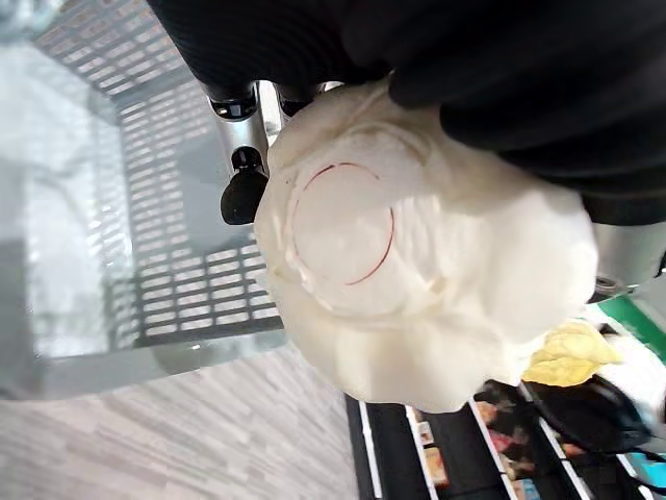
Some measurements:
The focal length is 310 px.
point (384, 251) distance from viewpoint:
79 mm
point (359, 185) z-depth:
75 mm
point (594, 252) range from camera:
67 mm
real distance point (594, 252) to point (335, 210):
58 mm
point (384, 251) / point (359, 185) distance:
17 mm
